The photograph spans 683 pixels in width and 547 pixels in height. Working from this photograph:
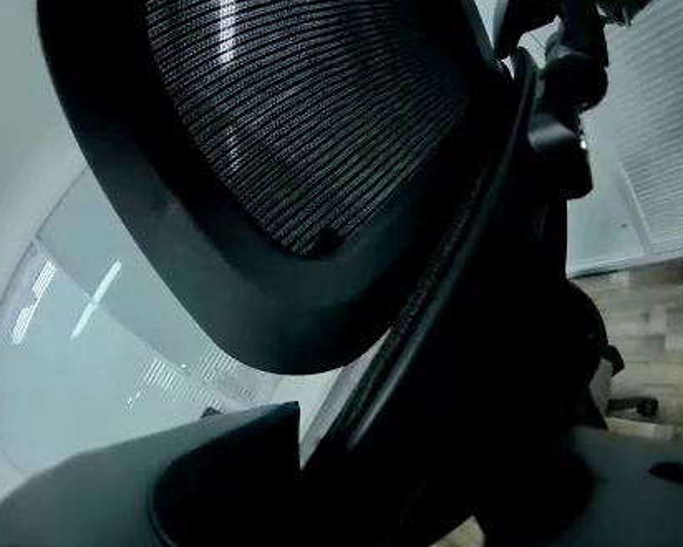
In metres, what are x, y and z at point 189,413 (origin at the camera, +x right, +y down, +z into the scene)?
(-0.783, 0.694, 1.086)

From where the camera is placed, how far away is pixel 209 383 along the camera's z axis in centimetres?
114.4

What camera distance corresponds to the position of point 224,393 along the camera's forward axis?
115.7 cm

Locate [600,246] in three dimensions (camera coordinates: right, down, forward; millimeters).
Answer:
(1048, -124, 705)

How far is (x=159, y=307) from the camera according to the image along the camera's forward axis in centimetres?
113.6

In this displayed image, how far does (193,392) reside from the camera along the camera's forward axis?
111.3 cm

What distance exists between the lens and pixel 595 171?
548 millimetres

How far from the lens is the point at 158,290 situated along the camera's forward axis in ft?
3.760

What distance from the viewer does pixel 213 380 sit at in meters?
1.149

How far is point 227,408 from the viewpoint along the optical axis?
114.5 cm

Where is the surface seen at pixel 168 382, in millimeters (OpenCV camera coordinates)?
(-879, 530, 1086)

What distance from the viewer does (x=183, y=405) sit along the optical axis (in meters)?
1.085
